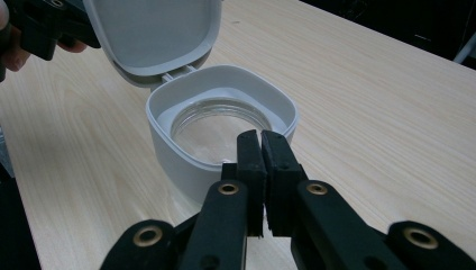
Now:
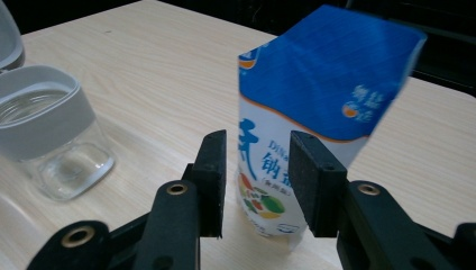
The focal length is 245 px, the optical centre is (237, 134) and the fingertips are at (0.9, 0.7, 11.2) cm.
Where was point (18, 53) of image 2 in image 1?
[208, 46]
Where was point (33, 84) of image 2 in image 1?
[214, 88]
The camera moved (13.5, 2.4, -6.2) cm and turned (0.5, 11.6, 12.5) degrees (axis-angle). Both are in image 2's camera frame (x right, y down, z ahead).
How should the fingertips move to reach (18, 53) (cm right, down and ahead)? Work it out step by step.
Same point in image 1: (208, 46)
Lens distortion: small
With the camera's turn undone = (208, 46) rotated by (-0.5, -11.6, -12.5) degrees = (137, 58)
Shift in x = 137 - 18 = 119 px
Pixels from centre = 137 - 237 = -100 px
Depth = (focal length * move right - pixels from centre * move ahead) / shift = (245 * 13.5 - (-100) * (-6.2)) / 119 = (3307.5 - 620) / 119 = 2687.5 / 119 = 22.6 cm
Right of the camera ~ -20.4 cm
Down from the camera ~ -7.6 cm
From the fingertips = (right, down, depth) - fingertips = (-20.4, -7.6, 22.6) - (0.9, 0.7, 11.2) = (-21.3, -8.3, 11.4) cm
Would the fingertips close on that exact spot? no
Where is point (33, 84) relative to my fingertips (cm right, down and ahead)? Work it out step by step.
Same point in image 1: (214, 88)
Lens distortion: small
With the camera's turn undone = (214, 88) rotated by (-0.5, -11.6, -12.5) degrees = (153, 100)
Shift in x = 153 - 33 = 120 px
Pixels from centre = 153 - 237 = -84 px
Depth = (focal length * move right - pixels from centre * move ahead) / shift = (245 * 13.5 - (-84) * (-6.2)) / 120 = (3307.5 - 520.8) / 120 = 2786.7 / 120 = 23.2 cm
Right of the camera ~ -19.6 cm
Down from the camera ~ -4.8 cm
From the fingertips = (right, down, depth) - fingertips = (-19.6, -4.8, 23.2) - (0.9, 0.7, 11.2) = (-20.5, -5.5, 12.0) cm
Would the fingertips close on that exact spot? no
